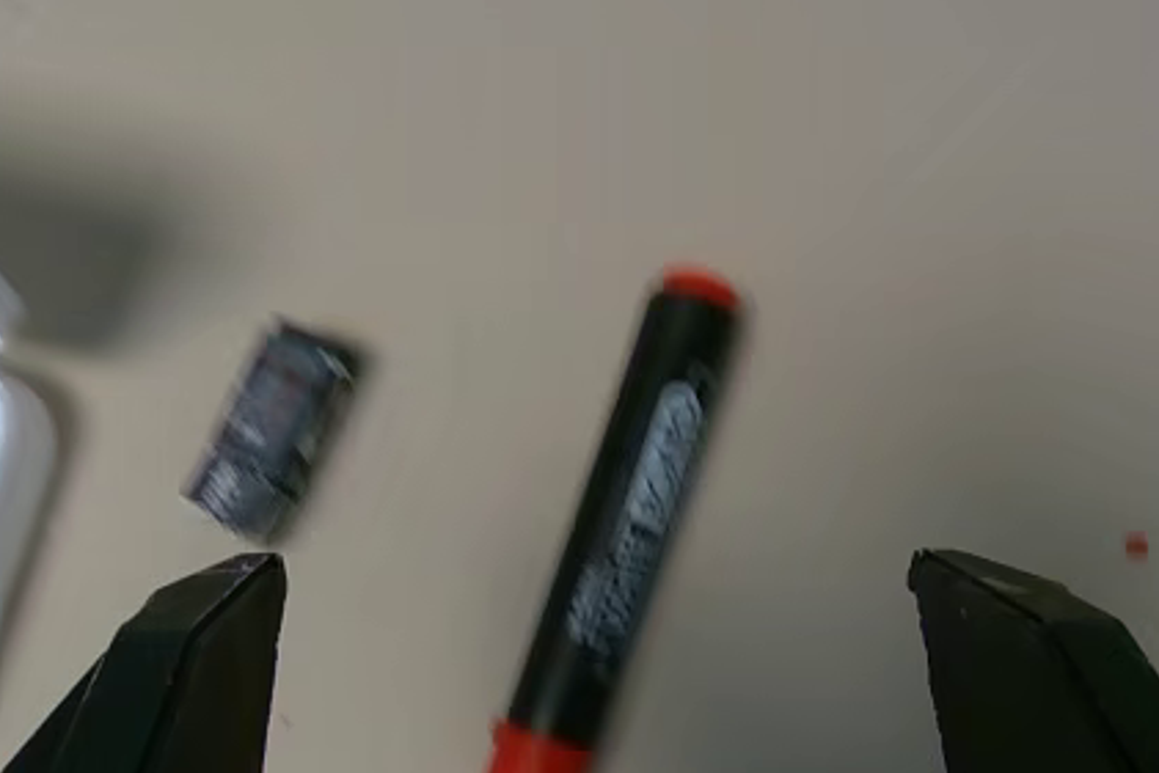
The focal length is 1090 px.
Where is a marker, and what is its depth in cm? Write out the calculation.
Location: (598, 590)
Edge pixels: (555, 574), (648, 607)
Apparent span = √((648 − 555)² + (607 − 574)²) = 99 px
Real span ≈ 1.9 cm
Depth = focal length × real span / apparent span = 1090 × 1.9 / 99 = 20.9 cm
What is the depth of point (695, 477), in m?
0.214
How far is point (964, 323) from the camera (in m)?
0.210
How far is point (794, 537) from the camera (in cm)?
20.9
